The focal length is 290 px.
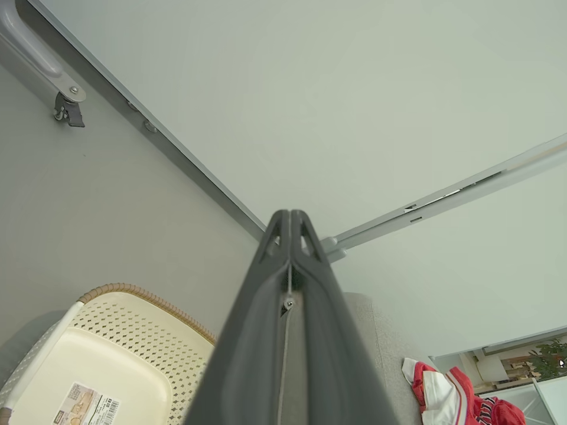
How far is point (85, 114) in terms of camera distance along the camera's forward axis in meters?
0.619

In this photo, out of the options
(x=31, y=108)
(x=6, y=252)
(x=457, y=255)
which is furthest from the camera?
(x=457, y=255)

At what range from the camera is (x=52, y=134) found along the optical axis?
0.539 meters

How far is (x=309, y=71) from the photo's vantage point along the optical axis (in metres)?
0.602

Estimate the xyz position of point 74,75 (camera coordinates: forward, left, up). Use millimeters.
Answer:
(631, 478, 314)

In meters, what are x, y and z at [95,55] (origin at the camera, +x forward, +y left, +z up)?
(0.595, 0.404, 0.338)

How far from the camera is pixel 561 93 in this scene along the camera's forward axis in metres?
0.604

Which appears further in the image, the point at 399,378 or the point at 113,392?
the point at 399,378

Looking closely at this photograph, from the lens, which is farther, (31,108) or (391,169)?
(391,169)

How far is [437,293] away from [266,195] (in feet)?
2.523

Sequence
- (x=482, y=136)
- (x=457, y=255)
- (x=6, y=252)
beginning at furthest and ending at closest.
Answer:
1. (x=457, y=255)
2. (x=482, y=136)
3. (x=6, y=252)

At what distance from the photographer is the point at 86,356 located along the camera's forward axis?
1.424ft

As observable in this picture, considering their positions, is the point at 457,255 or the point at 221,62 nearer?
the point at 221,62

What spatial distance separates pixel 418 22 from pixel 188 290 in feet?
2.401

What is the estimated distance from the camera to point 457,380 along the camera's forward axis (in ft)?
1.895

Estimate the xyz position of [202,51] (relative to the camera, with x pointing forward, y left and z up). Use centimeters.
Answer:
(58.2, 16.7, 33.4)

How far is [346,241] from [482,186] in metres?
0.403

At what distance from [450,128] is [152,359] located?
785 mm

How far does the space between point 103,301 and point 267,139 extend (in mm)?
486

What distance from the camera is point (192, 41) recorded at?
1.872 ft

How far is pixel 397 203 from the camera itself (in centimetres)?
82.6

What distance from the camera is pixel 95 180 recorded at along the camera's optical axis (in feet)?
1.897

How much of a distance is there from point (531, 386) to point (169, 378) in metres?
4.236
